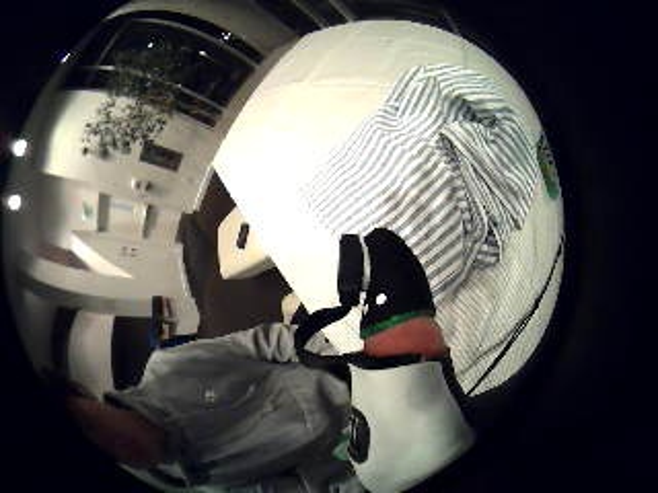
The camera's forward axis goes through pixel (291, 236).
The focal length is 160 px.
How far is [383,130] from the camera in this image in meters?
0.192

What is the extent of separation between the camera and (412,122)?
0.526 ft
